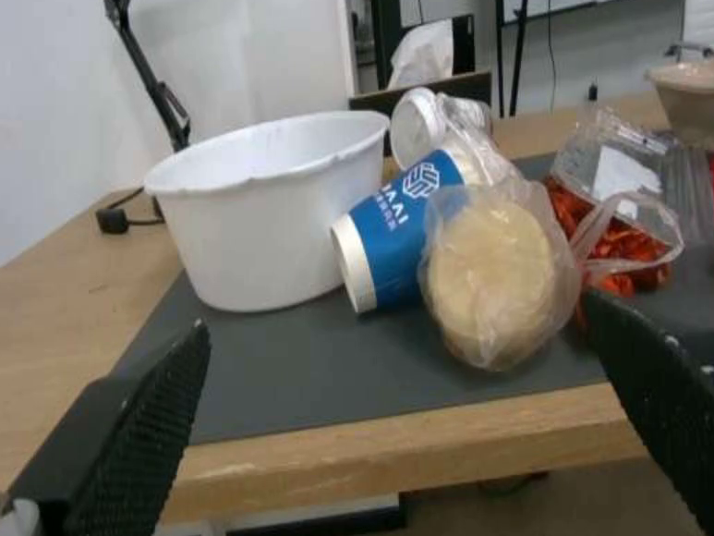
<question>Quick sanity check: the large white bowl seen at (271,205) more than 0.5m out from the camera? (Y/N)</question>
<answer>N</answer>
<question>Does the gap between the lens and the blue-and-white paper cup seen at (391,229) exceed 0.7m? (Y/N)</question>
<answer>N</answer>
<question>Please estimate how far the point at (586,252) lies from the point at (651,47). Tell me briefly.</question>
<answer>About 2.942m.</answer>
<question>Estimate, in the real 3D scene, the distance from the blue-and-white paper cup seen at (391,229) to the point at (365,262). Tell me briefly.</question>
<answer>Roughly 0.026m in a straight line.</answer>
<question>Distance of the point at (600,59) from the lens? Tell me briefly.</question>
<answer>The point at (600,59) sits about 2.641m away.</answer>
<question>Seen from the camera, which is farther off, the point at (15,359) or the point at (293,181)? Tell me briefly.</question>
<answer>the point at (15,359)</answer>
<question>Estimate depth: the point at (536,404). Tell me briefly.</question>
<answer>0.251m or so.</answer>
